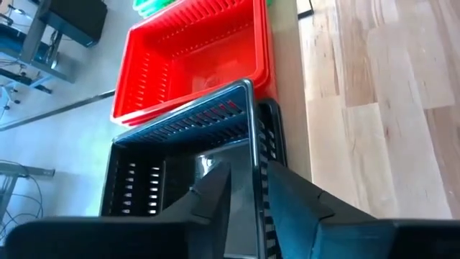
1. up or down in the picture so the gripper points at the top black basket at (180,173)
Down.
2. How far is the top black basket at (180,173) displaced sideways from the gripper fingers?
Left 6.2 cm.
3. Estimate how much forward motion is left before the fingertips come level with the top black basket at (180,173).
10.9 cm.
